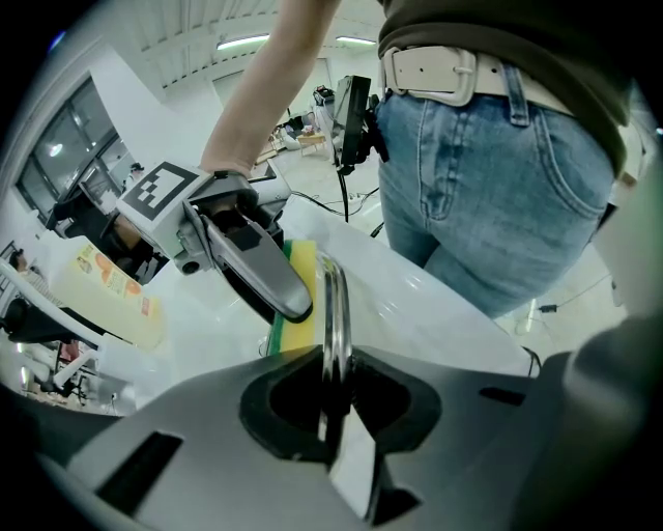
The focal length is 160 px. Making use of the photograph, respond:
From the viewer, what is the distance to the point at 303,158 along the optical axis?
247.8 cm

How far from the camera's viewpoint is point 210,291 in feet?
1.05

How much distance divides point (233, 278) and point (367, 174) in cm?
203.5

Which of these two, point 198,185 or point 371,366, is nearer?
point 371,366

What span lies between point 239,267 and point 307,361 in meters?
0.07

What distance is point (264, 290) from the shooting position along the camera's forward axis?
0.09 m

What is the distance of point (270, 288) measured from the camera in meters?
0.09

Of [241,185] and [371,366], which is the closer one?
[371,366]

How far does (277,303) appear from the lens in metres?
0.09

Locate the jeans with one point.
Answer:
(498, 175)

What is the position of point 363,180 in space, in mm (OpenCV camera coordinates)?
(347, -992, 1685)

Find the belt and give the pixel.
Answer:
(456, 78)

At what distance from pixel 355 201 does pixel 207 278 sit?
1445 millimetres

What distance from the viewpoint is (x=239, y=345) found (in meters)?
0.31

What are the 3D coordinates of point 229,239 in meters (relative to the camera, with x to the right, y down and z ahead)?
(-0.073, -0.019, 0.097)

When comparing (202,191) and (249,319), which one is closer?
(202,191)

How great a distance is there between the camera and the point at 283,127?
2685mm

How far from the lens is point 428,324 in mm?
159

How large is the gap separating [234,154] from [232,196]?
7.9 centimetres
